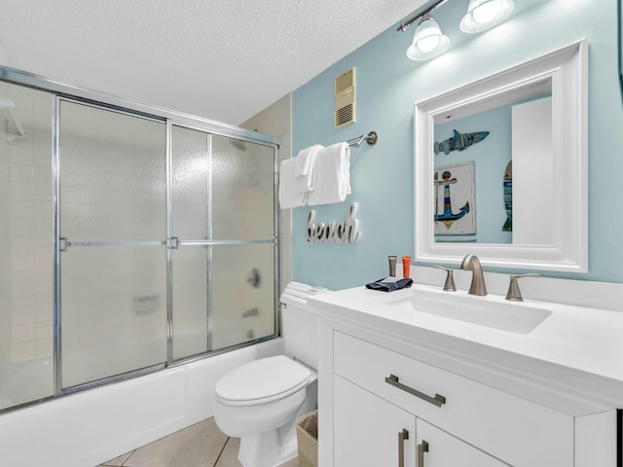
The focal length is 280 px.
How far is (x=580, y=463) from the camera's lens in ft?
1.59

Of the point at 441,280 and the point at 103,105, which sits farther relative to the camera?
the point at 103,105

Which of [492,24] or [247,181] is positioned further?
[247,181]

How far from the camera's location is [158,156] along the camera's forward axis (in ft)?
5.70

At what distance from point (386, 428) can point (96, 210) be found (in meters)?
1.73

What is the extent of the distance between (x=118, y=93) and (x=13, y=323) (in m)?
1.64

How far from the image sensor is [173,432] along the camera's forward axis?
1.63 m

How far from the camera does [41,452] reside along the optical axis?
1.29 metres

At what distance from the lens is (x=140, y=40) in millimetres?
1494

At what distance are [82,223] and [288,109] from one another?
150cm

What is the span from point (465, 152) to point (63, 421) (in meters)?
2.21

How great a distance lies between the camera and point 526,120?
99 centimetres

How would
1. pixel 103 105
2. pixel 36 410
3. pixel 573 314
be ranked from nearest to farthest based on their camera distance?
pixel 573 314 < pixel 36 410 < pixel 103 105

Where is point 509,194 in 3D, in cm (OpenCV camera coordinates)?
(72, -14, 102)

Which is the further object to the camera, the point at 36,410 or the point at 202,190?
the point at 202,190

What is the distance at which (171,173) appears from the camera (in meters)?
1.76

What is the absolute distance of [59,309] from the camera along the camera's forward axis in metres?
1.45

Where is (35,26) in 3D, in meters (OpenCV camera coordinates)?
(-1.36, -1.02, 1.39)

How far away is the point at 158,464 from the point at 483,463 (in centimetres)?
154

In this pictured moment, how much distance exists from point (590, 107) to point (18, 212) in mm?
2722

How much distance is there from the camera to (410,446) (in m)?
0.74

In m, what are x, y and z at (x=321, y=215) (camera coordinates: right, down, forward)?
(0.07, -0.12, 1.82)

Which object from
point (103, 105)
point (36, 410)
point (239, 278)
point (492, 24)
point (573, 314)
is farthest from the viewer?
point (239, 278)
